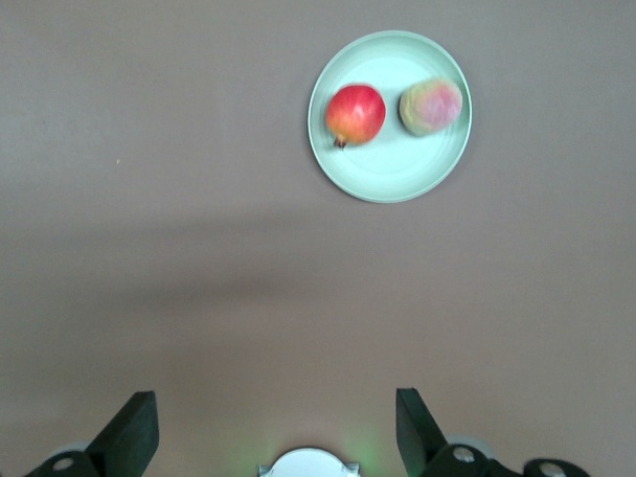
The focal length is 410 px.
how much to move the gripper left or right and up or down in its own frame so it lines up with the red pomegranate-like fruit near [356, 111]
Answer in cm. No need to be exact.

Right 8 cm and up 19 cm.

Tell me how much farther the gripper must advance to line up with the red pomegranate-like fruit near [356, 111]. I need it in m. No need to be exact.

0.36 m.

